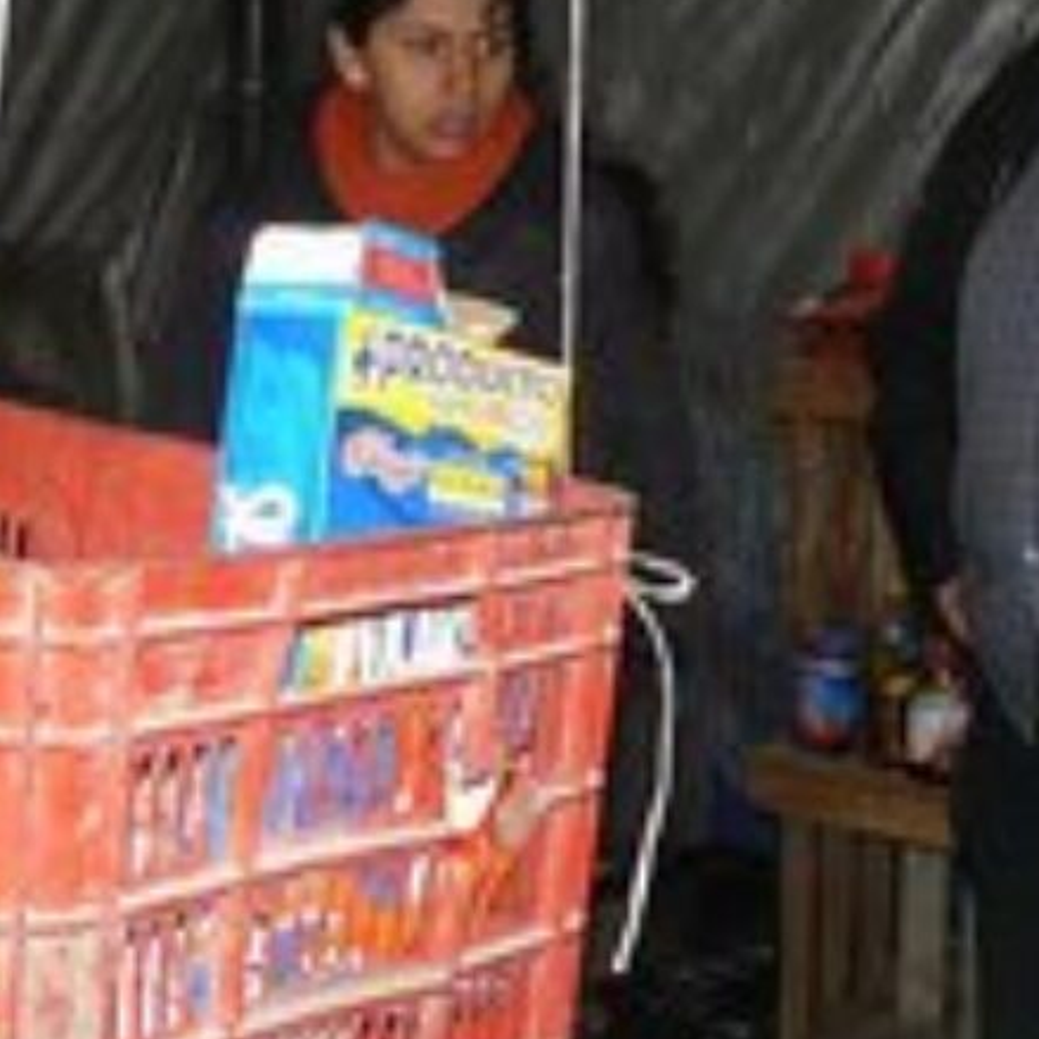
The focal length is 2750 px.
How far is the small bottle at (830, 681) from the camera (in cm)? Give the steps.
Opposite edges: (830, 627), (830, 750)
True size ≈ 15.9 cm
Apparent size = 750 − 627 = 123 px
Depth = focal length × true size / apparent size = 2750 × 15.9 / 123 = 355.5 cm
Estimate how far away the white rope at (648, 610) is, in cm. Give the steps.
Opposite edges: (666, 558), (616, 980)
True size ≈ 15.3 cm
Apparent size = √((666 − 616)² + (980 − 558)²) = 425 px
Depth = focal length × true size / apparent size = 2750 × 15.3 / 425 = 99.0 cm
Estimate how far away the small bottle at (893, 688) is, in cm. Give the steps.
Opposite edges: (897, 614), (897, 763)
True size ≈ 18.9 cm
Apparent size = 763 − 614 = 149 px
Depth = focal length × true size / apparent size = 2750 × 18.9 / 149 = 348.8 cm
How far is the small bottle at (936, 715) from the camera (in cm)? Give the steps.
Opposite edges: (947, 667), (922, 771)
True size ≈ 13.4 cm
Apparent size = √((947 − 922)² + (771 − 667)²) = 107 px
Depth = focal length × true size / apparent size = 2750 × 13.4 / 107 = 344.4 cm
